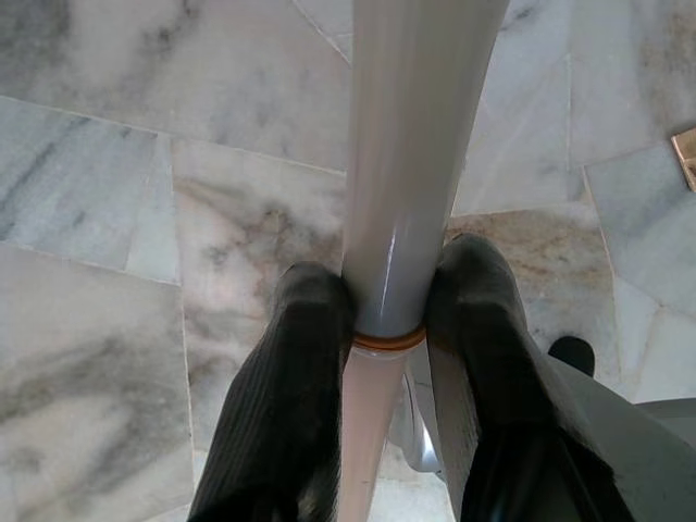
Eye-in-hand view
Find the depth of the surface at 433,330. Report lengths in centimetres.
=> 9.5 centimetres
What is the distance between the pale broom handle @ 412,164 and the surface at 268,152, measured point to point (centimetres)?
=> 60.0 centimetres
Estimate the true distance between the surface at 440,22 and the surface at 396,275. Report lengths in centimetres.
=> 4.7 centimetres
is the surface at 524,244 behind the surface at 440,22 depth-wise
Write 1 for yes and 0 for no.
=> 1
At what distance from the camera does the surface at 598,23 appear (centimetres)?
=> 67.2 centimetres
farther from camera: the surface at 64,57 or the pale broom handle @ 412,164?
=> the surface at 64,57
